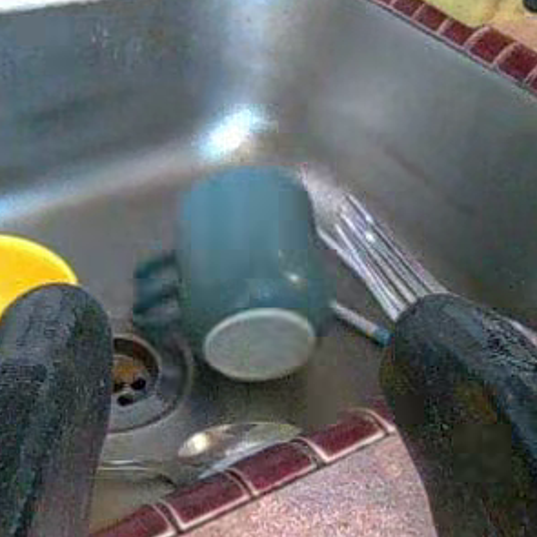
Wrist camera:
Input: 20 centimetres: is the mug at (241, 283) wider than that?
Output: no
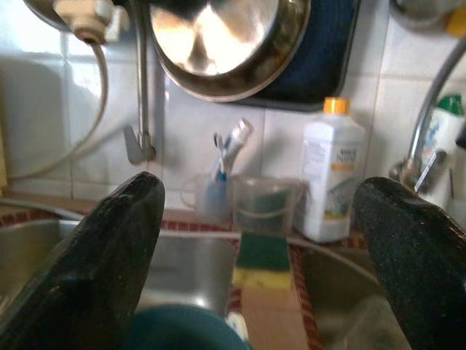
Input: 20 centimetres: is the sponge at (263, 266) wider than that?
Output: no
